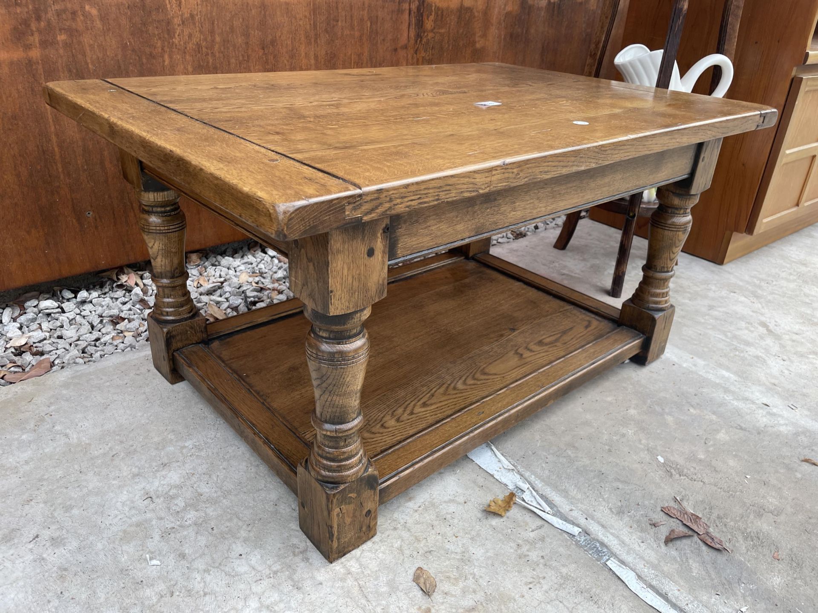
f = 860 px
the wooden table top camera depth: 118.1 centimetres
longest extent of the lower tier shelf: 78.0 centimetres
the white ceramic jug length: 27.0 centimetres
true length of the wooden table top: 101.2 centimetres
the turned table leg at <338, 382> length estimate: 43.0 centimetres
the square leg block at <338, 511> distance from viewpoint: 119.2 centimetres
